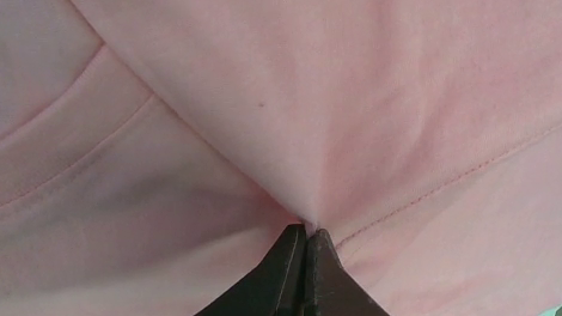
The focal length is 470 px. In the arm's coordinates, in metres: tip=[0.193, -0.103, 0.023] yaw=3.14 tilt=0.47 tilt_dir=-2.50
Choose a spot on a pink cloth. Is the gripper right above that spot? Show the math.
Pink cloth: at (403, 60)
Spot straight below the gripper: (293, 209)
Error right in the picture ≈ 0.034 m
Error up in the picture ≈ 0.050 m
Picture right, in the arm's axes = (cos(yaw), sin(yaw)) = (cos(3.14), sin(3.14)) = (-1.000, 0.002)
Picture up, in the arm's axes = (-sin(yaw), cos(yaw)) = (-0.002, -1.000)
Move = error right × picture right + error up × picture up = 0.034 × (-1.000, 0.002) + 0.050 × (-0.002, -1.000) = (-0.034, -0.050) m
Goal = tip + move = (0.193, -0.103) + (-0.034, -0.050) = (0.159, -0.153) m
Length of the move = √((-0.034)² + (-0.050)²) = 0.060 m
Lined up (within 0.02 m)? 0.060 ≥ 0.02, so no
